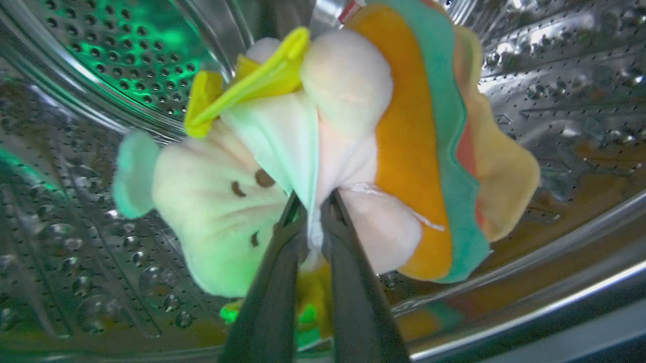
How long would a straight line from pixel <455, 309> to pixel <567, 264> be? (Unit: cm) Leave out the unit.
5.7
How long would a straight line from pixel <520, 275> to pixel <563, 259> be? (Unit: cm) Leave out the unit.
2.1
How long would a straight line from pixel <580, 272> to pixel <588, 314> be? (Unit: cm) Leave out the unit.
1.8
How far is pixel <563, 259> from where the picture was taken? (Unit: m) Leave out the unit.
0.115
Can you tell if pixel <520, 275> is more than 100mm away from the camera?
yes
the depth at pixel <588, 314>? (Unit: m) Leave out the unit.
0.094
